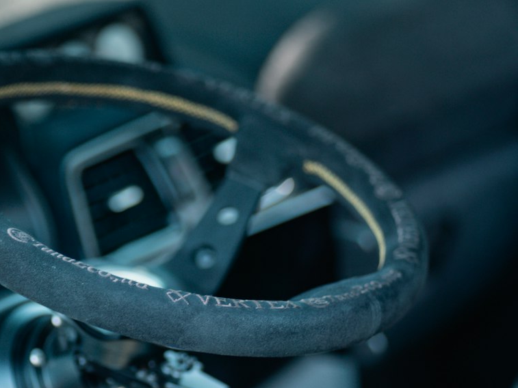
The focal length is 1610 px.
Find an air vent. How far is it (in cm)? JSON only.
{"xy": [121, 202], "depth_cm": 128.8}
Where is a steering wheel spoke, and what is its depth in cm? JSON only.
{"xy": [215, 237], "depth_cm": 101.2}
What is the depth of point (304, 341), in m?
0.85
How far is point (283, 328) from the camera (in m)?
0.84
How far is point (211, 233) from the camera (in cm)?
101.4
